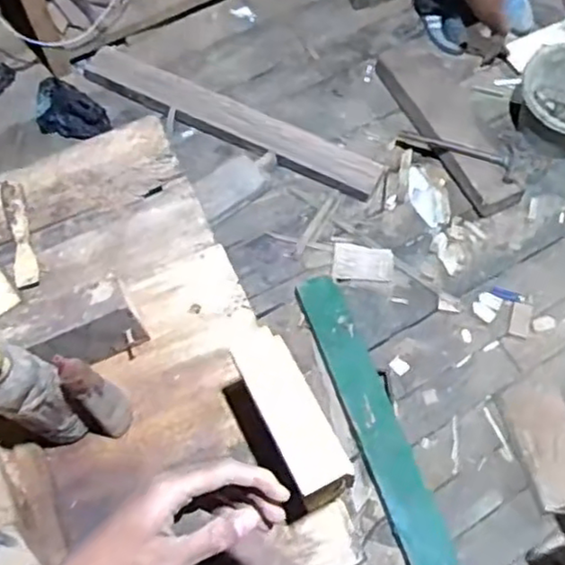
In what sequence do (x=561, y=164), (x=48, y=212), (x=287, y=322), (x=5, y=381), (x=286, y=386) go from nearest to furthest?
(x=5, y=381), (x=286, y=386), (x=48, y=212), (x=287, y=322), (x=561, y=164)

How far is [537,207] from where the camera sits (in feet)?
6.893

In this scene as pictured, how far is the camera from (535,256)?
80.27 inches

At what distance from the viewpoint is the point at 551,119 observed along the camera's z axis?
205.2 centimetres

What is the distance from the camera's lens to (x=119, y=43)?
7.956ft

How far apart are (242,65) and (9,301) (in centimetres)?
173.6

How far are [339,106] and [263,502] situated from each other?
2.007 metres

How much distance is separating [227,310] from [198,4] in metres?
2.036

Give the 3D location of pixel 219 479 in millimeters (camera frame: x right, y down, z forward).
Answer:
(-41, 130, 456)

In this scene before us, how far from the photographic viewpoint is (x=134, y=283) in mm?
875

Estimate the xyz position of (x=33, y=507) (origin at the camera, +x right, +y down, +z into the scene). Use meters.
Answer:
(-0.270, 0.245, 0.760)

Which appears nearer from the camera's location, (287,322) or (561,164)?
(287,322)

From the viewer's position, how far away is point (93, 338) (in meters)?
0.785

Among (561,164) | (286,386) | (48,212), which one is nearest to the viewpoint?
(286,386)

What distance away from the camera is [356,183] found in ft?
7.072

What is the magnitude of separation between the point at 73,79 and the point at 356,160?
40.83 inches

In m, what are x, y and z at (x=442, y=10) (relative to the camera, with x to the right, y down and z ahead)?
(0.569, -0.967, 2.440)

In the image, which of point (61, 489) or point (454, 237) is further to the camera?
point (454, 237)

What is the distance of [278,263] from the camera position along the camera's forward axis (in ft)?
6.630

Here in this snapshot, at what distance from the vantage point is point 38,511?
0.758m

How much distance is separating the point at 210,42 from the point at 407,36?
2.392ft

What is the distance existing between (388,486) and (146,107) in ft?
4.574
